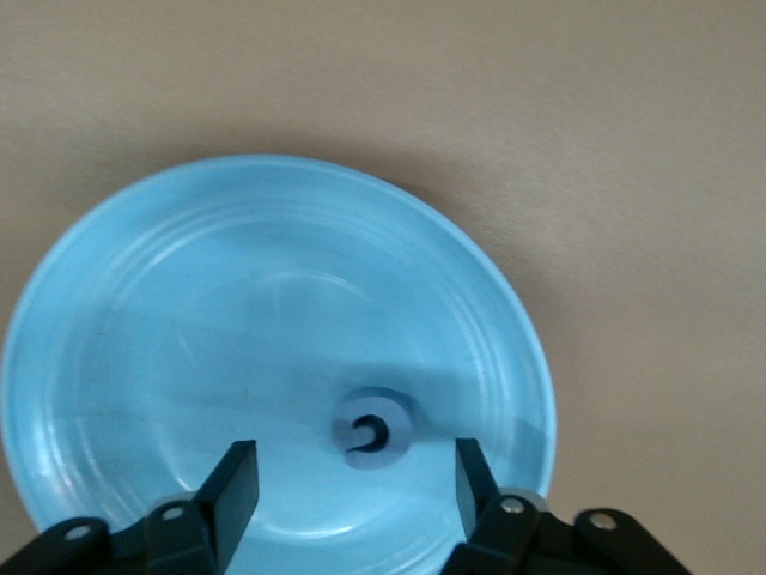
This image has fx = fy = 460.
the blue plate at pixel x=243, y=296 L/R: left
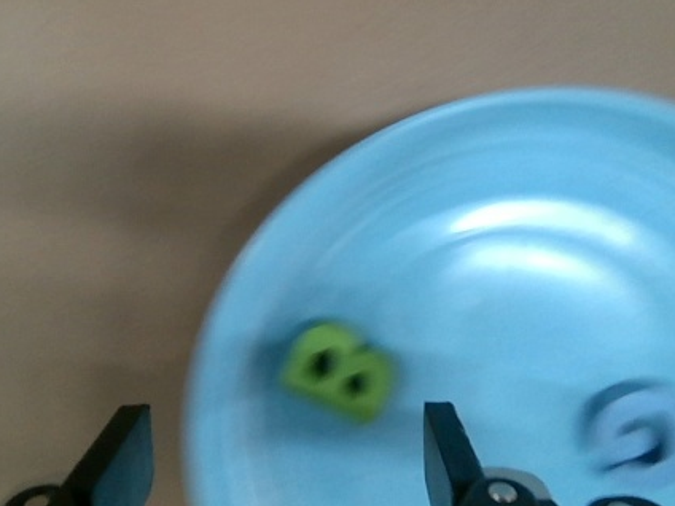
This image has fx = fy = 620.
the blue plate at pixel x=580, y=264 L/R: right
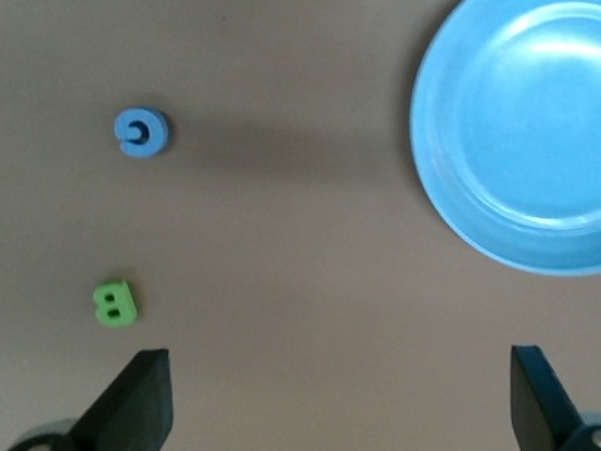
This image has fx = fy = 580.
the blue plate at pixel x=580, y=101 L/R: right
